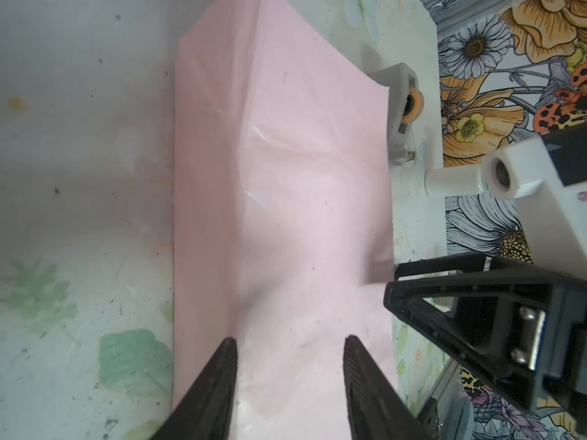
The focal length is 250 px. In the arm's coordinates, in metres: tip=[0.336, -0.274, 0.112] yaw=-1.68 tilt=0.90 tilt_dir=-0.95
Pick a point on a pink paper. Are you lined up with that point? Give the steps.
Pink paper: pixel (282, 196)
Spot straight below the gripper: (257, 338)
Error right in the picture ~ 0.011 m
Error up in the picture ~ 0.060 m
Picture right, in the arm's axes = (cos(yaw), sin(yaw)) = (cos(-1.68), sin(-1.68)) = (-0.109, -0.994)
Picture up, in the arm's axes = (-sin(yaw), cos(yaw)) = (0.994, -0.109)
Move = error right * picture right + error up * picture up = 0.011 * (-0.109, -0.994) + 0.060 * (0.994, -0.109) = (0.058, -0.017) m
Goal = tip + move = (0.336, -0.274) + (0.058, -0.017) = (0.394, -0.291) m
Distance to move = sqrt(0.058**2 + (-0.017)**2) = 0.060 m
Lined up (within 0.02 m)? 0.060 >= 0.02, so no
